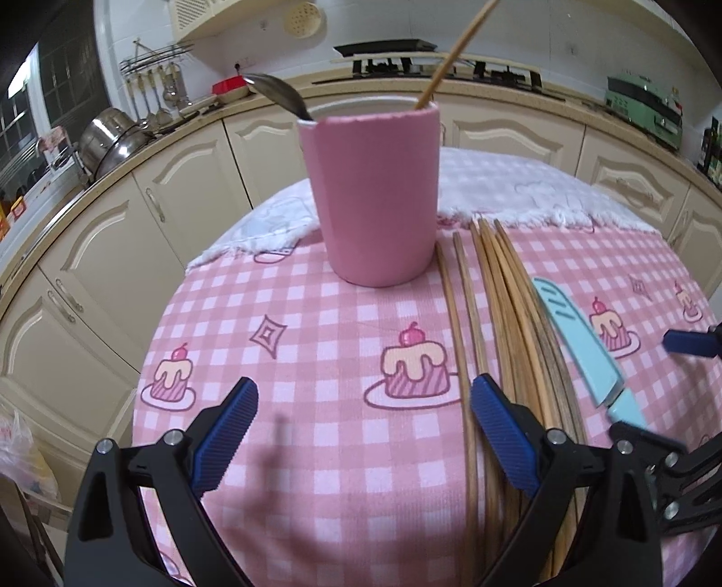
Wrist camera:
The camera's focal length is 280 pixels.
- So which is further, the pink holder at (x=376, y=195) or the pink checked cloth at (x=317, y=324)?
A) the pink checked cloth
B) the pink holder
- A) the pink checked cloth
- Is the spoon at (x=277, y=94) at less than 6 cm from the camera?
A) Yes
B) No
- B) No
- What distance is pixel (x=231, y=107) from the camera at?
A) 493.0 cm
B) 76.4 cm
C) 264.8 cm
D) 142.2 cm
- B) 76.4 cm
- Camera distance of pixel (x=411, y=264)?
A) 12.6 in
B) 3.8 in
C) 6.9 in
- C) 6.9 in
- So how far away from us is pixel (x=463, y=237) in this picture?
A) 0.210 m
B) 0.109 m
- A) 0.210 m
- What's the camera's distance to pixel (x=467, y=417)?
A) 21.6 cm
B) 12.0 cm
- B) 12.0 cm
